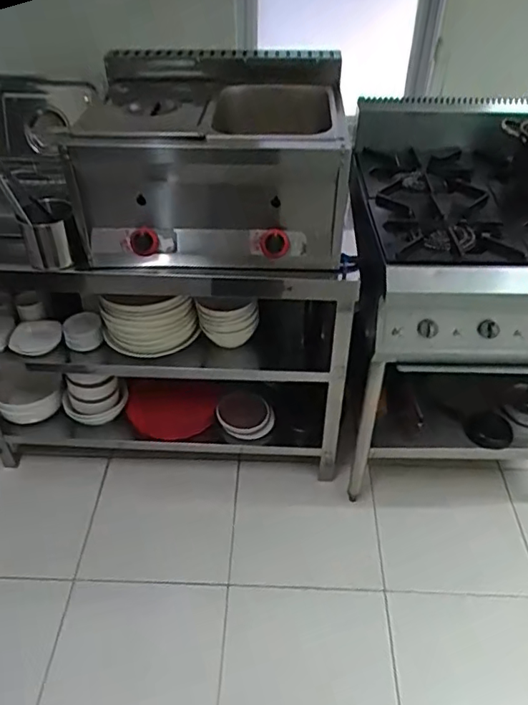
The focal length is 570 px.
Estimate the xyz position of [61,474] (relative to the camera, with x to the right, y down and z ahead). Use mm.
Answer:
(-638, 384, 1780)

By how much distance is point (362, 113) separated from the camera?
1.428m

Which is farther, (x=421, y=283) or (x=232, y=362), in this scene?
(x=232, y=362)

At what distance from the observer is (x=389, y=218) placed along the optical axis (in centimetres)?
125.9

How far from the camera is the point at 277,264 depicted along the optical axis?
119.6 centimetres

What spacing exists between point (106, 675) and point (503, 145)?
163.3 centimetres

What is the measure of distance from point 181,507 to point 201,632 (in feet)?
1.185

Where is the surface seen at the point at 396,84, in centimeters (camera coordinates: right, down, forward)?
(47.1, -95.1, 200.9)

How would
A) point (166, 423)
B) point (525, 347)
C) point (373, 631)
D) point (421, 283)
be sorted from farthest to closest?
point (166, 423)
point (373, 631)
point (525, 347)
point (421, 283)

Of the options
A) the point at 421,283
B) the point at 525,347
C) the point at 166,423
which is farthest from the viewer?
the point at 166,423

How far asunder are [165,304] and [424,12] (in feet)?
3.168

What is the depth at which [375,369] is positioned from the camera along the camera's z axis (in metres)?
1.281

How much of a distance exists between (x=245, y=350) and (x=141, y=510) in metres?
0.610

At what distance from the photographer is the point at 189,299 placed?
1.323 metres

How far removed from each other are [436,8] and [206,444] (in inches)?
51.00

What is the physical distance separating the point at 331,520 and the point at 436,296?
0.769 metres

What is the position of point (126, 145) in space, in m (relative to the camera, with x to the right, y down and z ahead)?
(-0.255, -0.384, 1.048)

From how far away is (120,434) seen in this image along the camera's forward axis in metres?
1.656

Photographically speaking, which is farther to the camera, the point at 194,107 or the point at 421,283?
the point at 194,107

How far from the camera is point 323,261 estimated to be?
1192mm

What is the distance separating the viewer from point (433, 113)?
4.907 ft

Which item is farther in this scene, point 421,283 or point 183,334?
point 183,334

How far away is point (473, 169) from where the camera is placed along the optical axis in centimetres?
142.4
